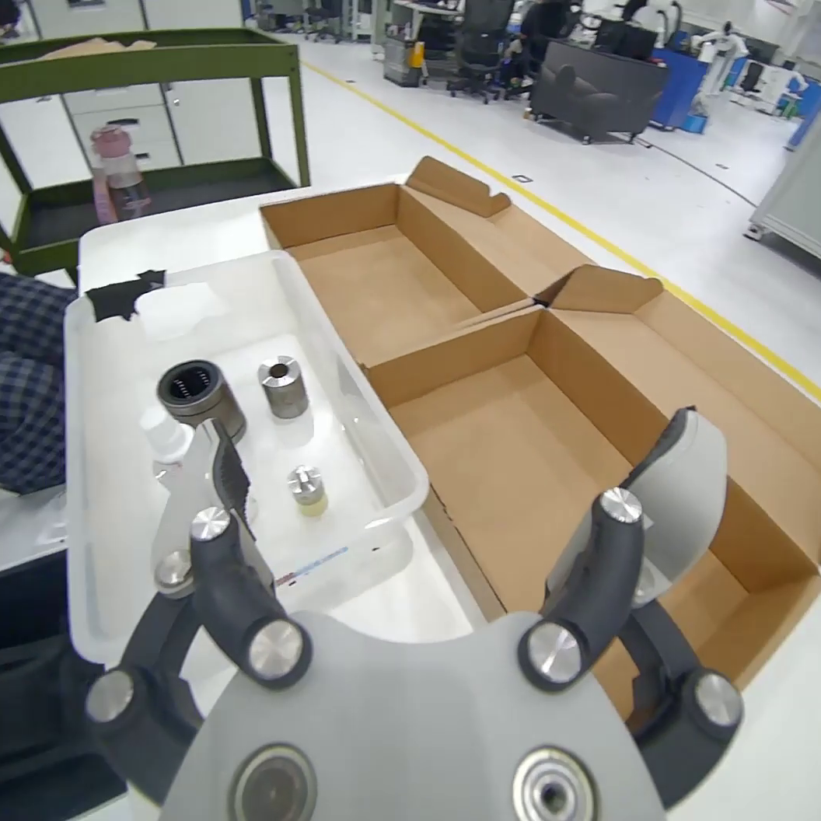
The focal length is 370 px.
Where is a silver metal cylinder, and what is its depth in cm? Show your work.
Pixel: (280, 377)
Endpoints: (274, 358), (294, 417)
Apparent size = sqrt((294 - 274)^2 + (417 - 358)^2) = 62 px
True size: about 6.0 cm
Distance from the camera = focal length * true size / apparent size = 370 * 6.0 / 62 = 35.8 cm
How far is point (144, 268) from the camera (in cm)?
50.0
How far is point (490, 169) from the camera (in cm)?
254.3
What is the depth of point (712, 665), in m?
0.236
